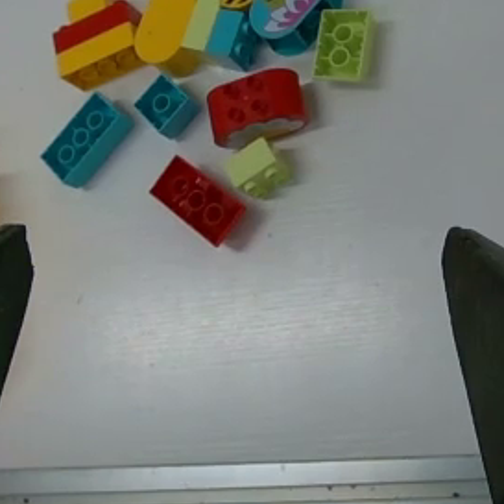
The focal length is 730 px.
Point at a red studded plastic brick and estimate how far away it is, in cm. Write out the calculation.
Pixel: (198, 200)
Endpoints: (183, 218), (213, 181)
Size in pixels = √((213 − 183)² + (218 − 181)²) = 48 px
Actual size ≈ 3.1 cm
Depth = focal length × actual size ÷ size in pixels = 730 × 3.1 ÷ 48 = 47.1 cm
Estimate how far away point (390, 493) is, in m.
0.406
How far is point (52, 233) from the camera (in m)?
0.527
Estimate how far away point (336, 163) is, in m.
0.463
